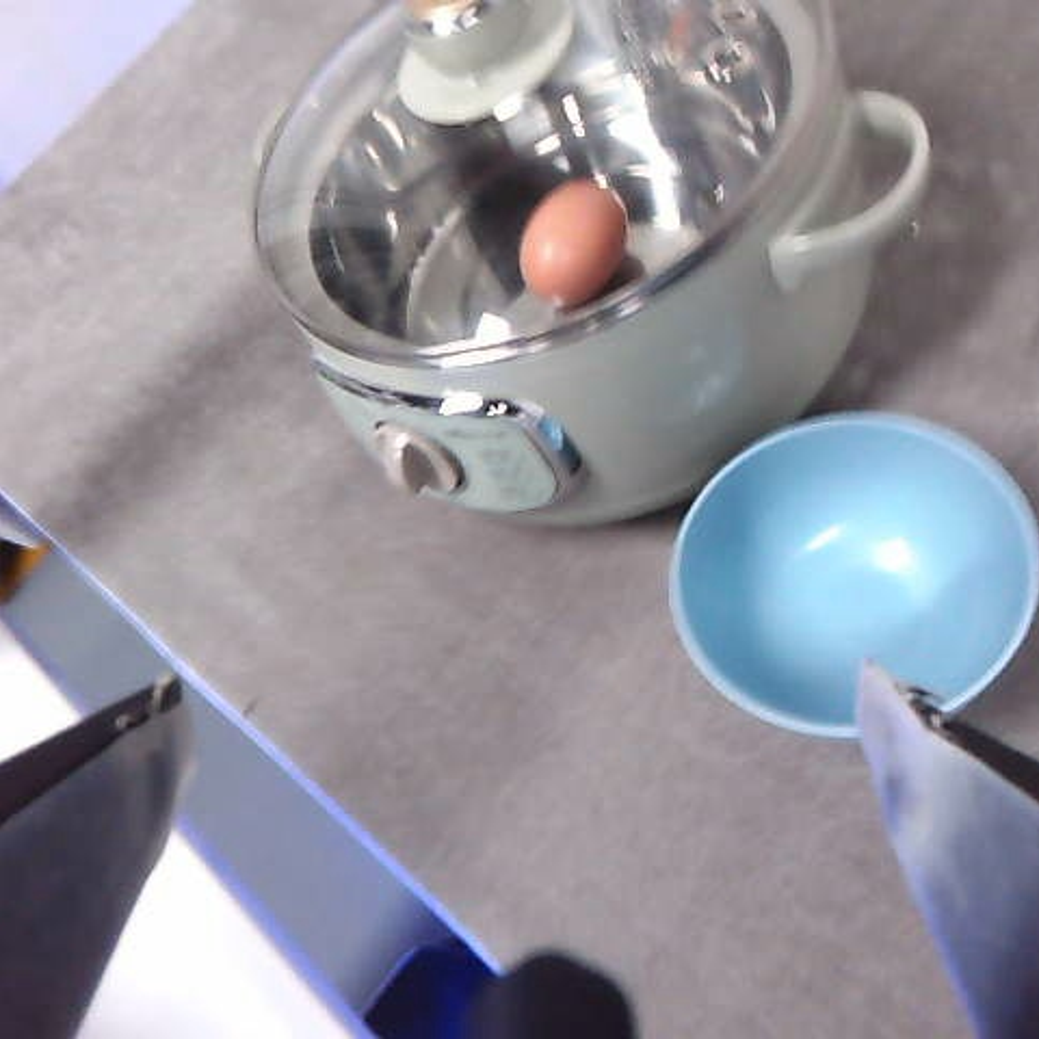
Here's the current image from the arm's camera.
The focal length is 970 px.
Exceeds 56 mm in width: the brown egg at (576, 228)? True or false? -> false
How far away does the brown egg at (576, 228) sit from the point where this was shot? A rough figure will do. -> 418 mm
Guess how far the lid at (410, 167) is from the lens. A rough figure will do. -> 469 mm
